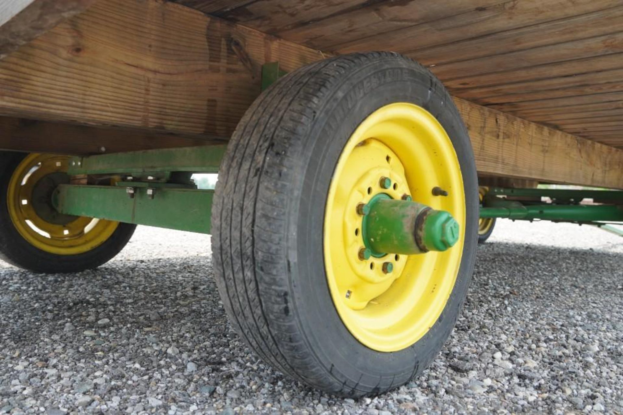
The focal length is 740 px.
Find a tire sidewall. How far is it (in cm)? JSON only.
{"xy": [312, 207], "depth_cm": 129.4}
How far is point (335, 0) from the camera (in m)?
1.431
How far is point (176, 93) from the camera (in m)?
1.474
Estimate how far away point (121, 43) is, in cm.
137.9
